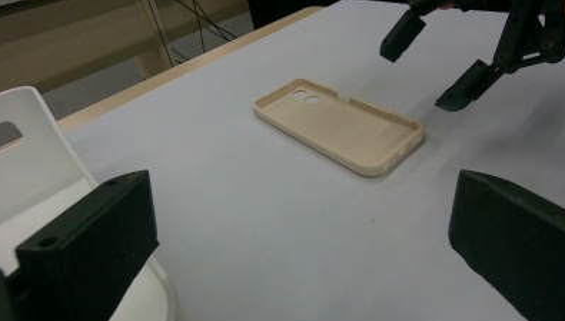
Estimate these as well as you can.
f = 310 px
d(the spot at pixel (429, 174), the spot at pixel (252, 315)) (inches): 7
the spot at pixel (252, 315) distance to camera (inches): 7
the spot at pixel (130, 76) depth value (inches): 86
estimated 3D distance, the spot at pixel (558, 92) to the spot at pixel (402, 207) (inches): 9
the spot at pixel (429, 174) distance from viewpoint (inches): 10
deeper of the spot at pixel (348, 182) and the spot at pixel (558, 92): spot at pixel (558, 92)
